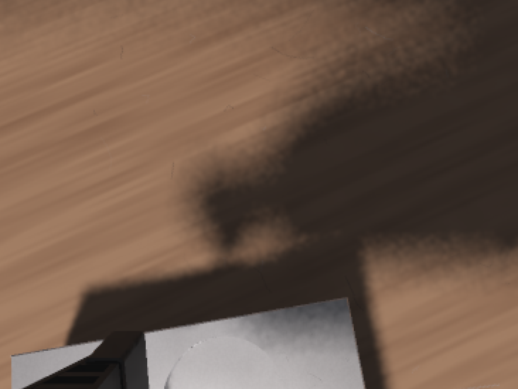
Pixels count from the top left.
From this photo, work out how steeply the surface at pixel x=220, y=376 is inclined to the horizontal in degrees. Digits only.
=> 0
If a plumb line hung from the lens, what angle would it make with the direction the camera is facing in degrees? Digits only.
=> 17
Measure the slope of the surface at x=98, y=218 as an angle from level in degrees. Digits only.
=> 0
